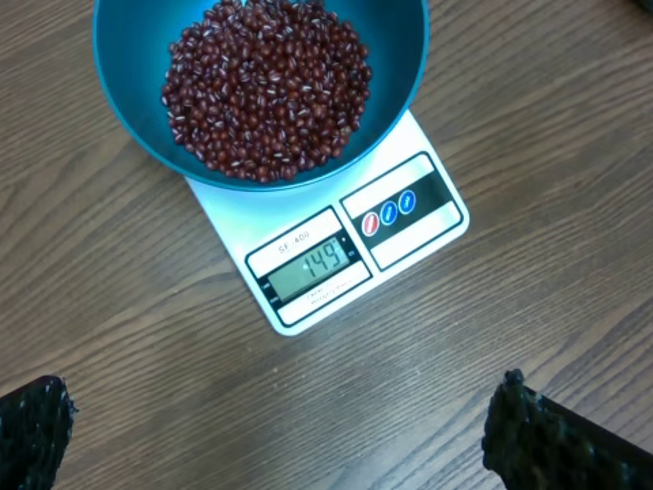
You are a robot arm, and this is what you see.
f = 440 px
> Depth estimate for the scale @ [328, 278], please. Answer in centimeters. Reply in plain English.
The scale @ [328, 278] sits about 29.4 cm away.
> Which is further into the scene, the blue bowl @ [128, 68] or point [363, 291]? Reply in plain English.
Point [363, 291] is more distant.
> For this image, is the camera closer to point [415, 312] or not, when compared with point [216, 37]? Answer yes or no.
No
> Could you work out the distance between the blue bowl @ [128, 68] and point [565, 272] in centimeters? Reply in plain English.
Looks like 31.4 cm.
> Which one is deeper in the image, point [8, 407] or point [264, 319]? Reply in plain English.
Point [264, 319] is further away.
